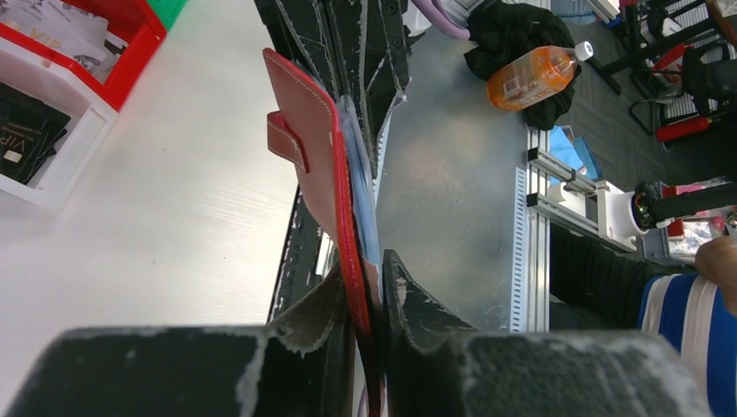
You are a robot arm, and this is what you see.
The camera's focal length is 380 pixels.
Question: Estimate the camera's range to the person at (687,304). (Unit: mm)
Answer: 852 mm

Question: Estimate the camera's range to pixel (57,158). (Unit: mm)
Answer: 353 mm

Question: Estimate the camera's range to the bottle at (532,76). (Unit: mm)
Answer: 725 mm

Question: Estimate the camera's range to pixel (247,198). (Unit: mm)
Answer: 491 mm

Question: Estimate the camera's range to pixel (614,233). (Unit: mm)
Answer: 929 mm

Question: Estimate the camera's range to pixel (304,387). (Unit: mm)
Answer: 45 mm

